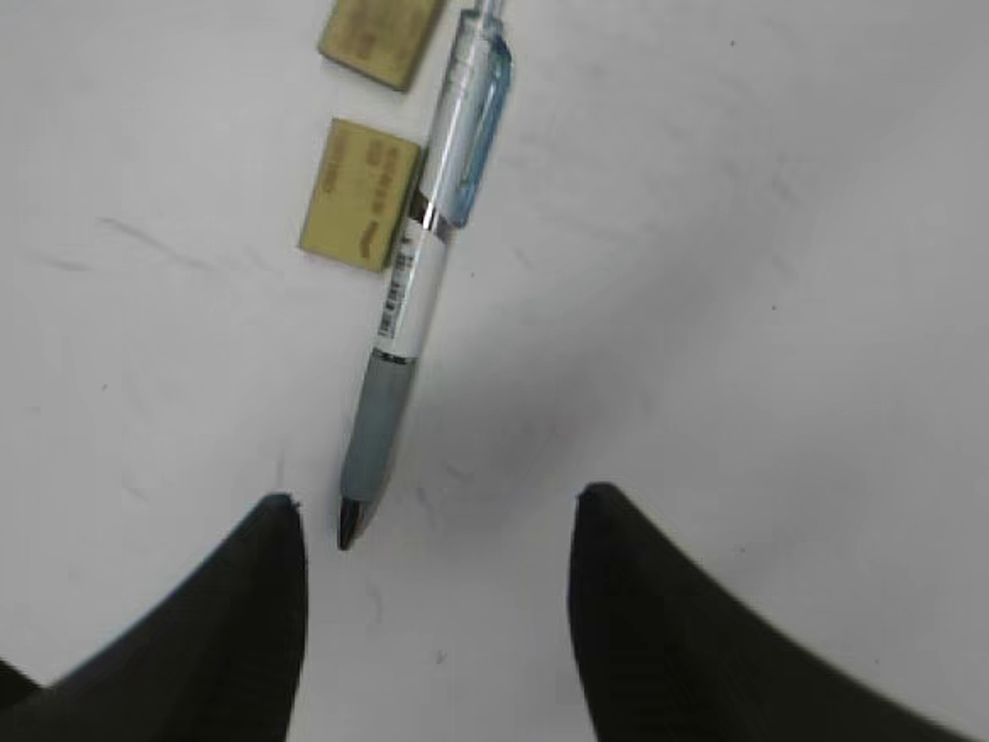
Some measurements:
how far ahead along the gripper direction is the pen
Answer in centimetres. 10.2 cm
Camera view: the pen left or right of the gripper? right
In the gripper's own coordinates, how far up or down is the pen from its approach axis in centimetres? 5.8 cm up
